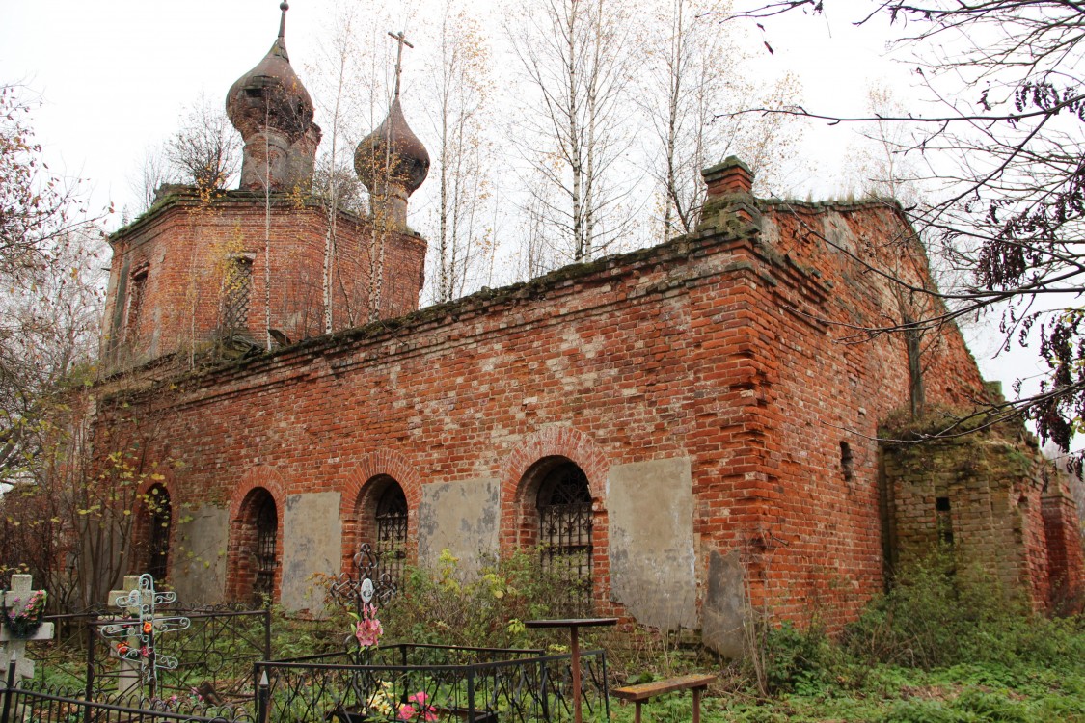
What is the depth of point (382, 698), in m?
5.78
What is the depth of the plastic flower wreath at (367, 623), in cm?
646.5
